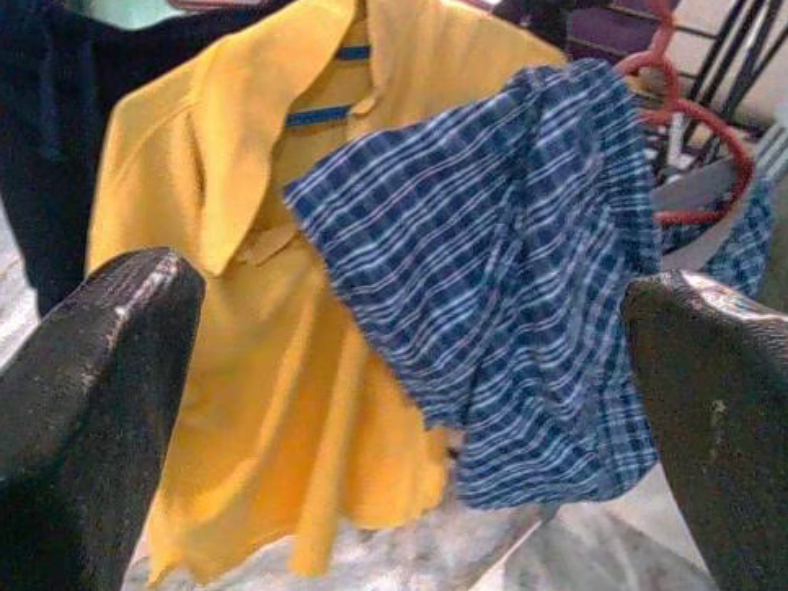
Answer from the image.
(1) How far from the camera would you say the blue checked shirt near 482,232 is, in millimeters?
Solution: 359 mm
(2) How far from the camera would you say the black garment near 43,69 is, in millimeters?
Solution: 429 mm
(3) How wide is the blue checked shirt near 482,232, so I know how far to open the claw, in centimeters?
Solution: 17.5 cm
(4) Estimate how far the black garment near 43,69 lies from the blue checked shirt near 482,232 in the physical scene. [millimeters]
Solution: 300 mm
